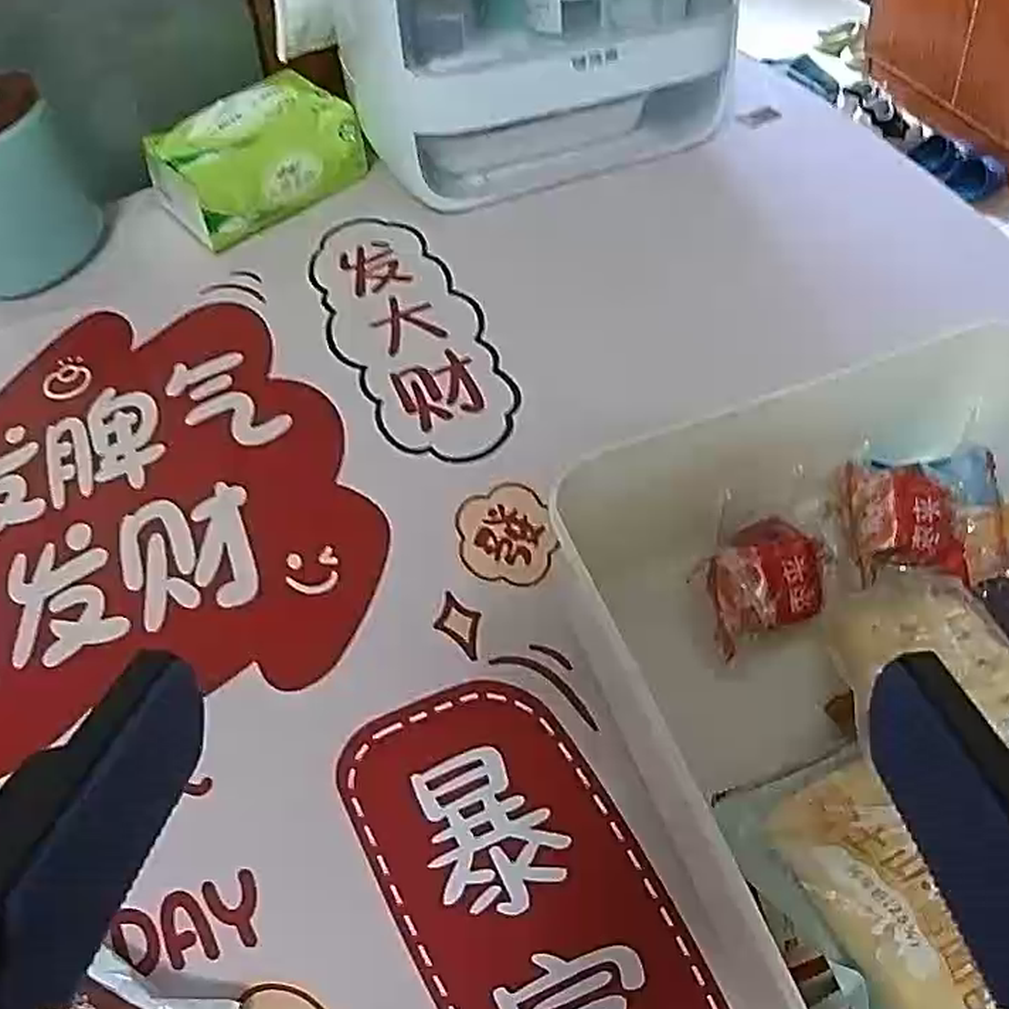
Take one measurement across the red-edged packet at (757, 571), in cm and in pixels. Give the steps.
Actual size ≈ 4.3 cm
Edge pixels: (737, 531), (785, 625)
Size in pixels = √((785 - 737)² + (625 - 531)²) = 106 px
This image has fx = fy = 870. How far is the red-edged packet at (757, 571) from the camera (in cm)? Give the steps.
Distance = focal length · actual size / size in pixels = 870 · 4.3 / 106 = 35.3 cm
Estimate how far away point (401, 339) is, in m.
0.474
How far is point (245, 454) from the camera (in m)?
0.424
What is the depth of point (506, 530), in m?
0.390
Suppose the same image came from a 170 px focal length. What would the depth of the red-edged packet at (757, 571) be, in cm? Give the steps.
Distance = focal length · actual size / size in pixels = 170 · 4.3 / 106 = 6.9 cm
